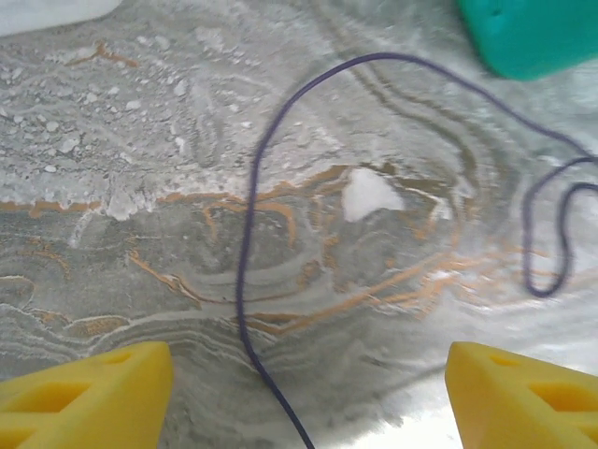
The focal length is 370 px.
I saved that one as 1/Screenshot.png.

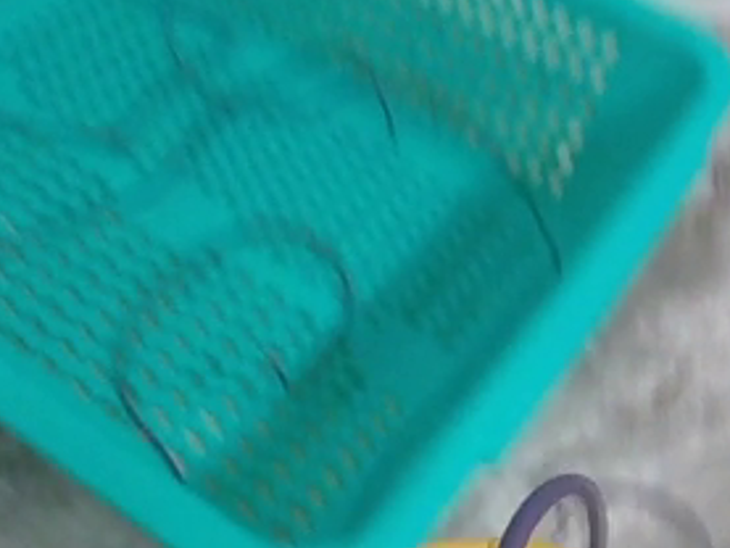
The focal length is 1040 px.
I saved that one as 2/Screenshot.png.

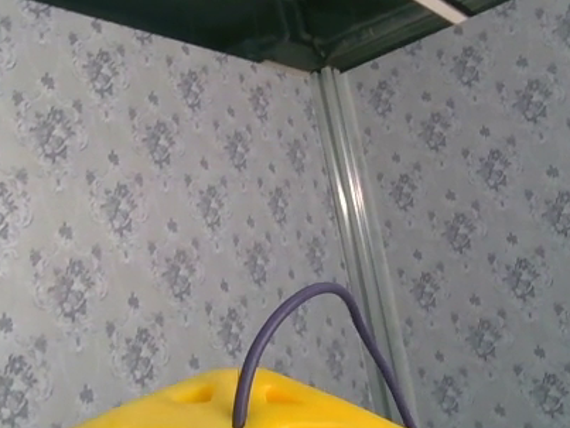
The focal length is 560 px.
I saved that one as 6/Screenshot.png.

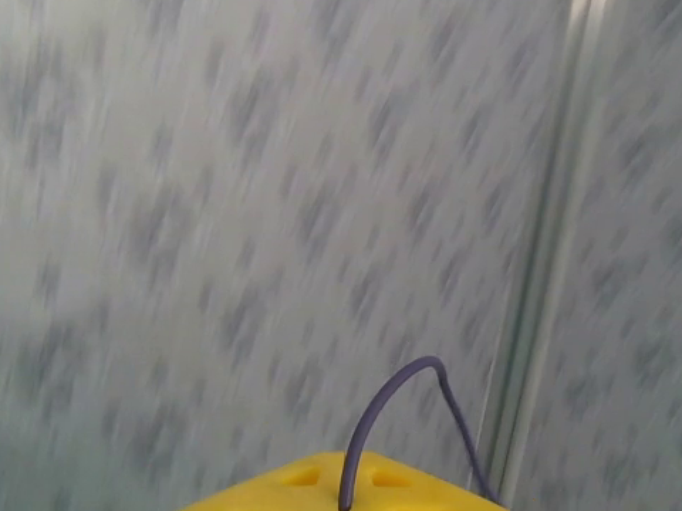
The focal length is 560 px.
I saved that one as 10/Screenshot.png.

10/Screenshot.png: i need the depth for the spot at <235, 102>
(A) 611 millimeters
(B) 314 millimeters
B

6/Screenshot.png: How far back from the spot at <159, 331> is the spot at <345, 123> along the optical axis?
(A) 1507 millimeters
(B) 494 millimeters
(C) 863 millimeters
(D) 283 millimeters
D

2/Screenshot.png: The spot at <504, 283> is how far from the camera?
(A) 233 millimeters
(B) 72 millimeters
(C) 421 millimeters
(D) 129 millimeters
C

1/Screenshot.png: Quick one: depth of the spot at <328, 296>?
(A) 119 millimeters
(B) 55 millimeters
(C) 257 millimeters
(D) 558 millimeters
A

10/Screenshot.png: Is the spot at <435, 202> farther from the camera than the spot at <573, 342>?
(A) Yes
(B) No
B

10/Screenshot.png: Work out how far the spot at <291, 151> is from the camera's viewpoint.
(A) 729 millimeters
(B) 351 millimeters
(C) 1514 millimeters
B

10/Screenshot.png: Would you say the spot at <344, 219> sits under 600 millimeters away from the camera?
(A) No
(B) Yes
B

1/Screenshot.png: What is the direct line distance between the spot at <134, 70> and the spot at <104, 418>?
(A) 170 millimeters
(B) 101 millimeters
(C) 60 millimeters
B

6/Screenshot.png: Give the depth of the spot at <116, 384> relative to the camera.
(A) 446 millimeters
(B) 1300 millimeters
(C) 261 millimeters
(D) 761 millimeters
A

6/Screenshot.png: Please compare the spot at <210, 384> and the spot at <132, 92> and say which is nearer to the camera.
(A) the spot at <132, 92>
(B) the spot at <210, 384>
B

